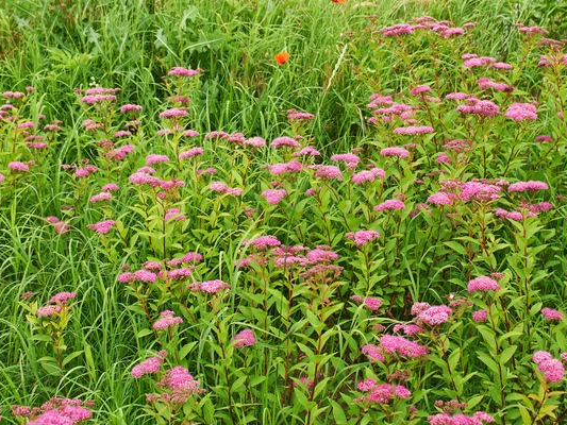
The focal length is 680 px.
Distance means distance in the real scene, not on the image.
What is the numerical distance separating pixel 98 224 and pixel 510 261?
5.42 feet

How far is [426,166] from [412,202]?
633 millimetres

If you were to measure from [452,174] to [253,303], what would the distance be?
3.46ft

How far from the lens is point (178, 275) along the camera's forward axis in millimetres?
2493

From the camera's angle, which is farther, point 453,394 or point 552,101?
point 552,101

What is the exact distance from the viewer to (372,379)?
7.08ft

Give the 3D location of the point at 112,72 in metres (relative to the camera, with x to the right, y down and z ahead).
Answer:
(-1.09, -0.89, 4.36)

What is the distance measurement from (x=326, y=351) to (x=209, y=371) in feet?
1.57

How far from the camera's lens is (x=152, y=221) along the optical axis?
2852 millimetres

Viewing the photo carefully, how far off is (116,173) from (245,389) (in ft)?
5.02

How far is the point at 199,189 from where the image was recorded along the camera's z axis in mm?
3273

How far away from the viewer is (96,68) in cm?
457

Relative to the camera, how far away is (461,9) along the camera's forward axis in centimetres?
526

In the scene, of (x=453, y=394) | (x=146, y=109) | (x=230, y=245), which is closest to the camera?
(x=453, y=394)

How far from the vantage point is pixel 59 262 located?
3.19m

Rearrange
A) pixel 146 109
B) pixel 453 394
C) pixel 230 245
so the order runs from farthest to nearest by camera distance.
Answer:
pixel 146 109 > pixel 230 245 > pixel 453 394

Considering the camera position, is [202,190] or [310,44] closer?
[202,190]

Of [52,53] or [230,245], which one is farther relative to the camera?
[52,53]

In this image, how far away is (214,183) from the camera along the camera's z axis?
289 cm

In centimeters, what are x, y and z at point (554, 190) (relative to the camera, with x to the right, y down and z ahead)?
(136, -11, 337)

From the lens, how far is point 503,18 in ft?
16.9

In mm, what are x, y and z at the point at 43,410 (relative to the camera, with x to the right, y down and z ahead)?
(-742, 612, 2108)

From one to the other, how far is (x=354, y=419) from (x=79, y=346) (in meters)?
1.17
